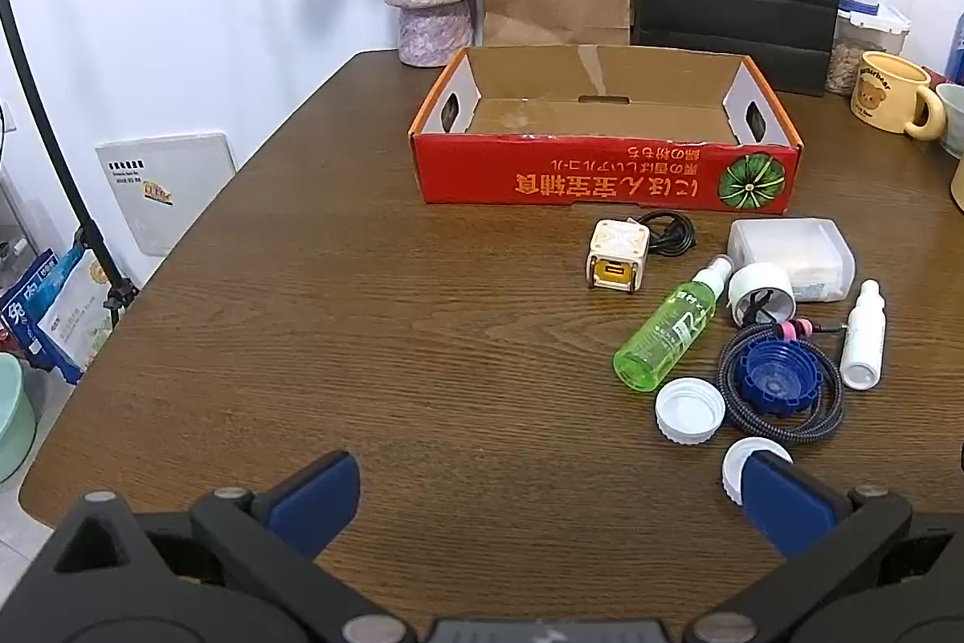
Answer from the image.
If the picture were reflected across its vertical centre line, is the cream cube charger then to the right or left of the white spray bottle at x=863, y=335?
Right
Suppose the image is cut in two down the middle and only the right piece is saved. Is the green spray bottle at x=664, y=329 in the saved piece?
Yes
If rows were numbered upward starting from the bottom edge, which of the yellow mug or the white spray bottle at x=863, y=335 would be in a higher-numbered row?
The yellow mug
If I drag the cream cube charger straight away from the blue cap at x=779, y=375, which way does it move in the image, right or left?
Left
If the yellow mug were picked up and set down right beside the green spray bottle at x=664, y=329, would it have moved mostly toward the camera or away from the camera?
Toward the camera
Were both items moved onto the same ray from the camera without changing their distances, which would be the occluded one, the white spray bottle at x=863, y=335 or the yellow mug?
The yellow mug
